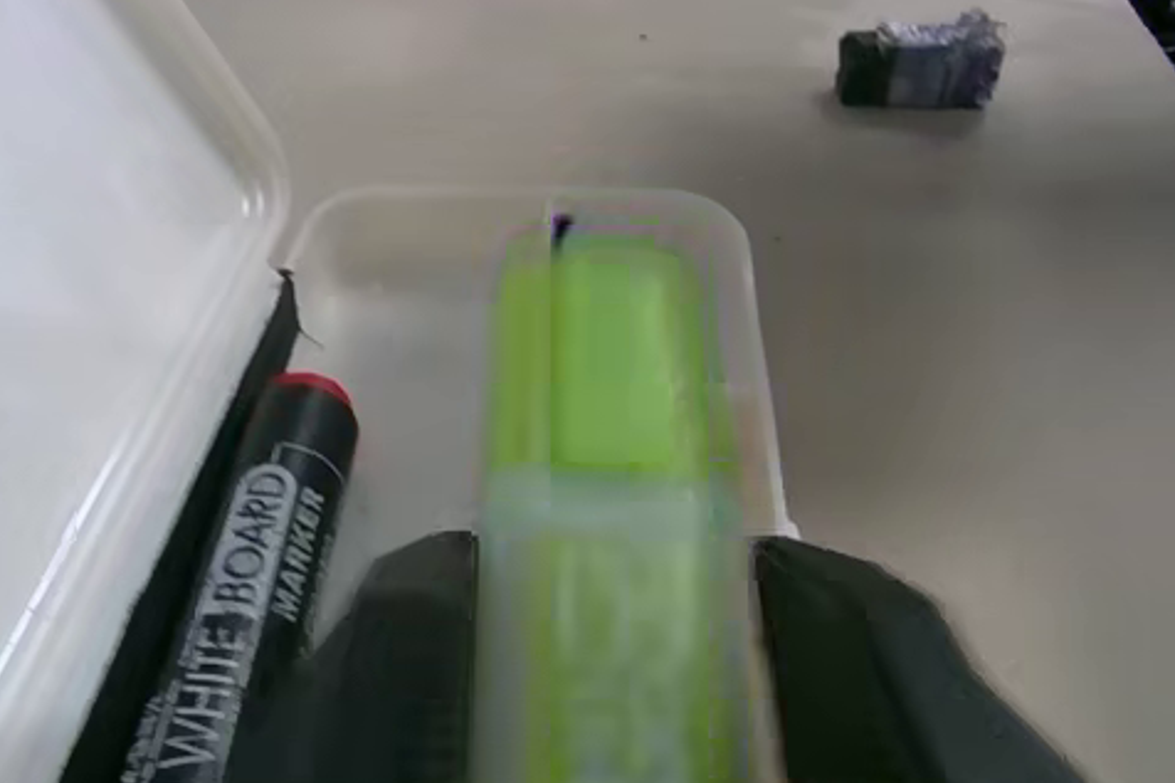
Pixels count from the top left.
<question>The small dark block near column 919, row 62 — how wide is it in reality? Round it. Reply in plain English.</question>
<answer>Maybe 2 cm.</answer>
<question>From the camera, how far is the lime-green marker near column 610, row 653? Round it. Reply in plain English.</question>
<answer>Close to 10 cm.</answer>
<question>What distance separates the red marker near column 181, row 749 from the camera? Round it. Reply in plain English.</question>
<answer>Looks like 11 cm.</answer>
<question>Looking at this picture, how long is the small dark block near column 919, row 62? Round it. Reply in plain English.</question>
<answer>It's about 4 cm long.</answer>
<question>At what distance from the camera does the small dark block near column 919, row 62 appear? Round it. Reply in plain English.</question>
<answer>It's 25 cm away.</answer>
